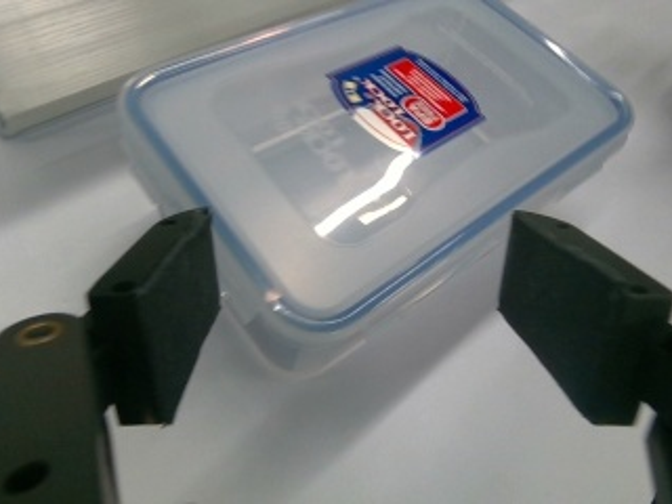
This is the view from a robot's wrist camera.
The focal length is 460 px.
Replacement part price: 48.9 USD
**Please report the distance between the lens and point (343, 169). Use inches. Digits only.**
6.2

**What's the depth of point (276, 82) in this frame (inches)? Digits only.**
6.8

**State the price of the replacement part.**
48.9 USD

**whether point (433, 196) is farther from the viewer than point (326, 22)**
no

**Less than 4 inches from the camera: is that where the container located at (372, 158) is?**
no

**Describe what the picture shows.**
A clear plastic food container with a blue-edged lid and a red and blue label sits on a white surface between two black gripper fingers.

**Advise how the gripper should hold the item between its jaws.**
Gently, by its opposite sides

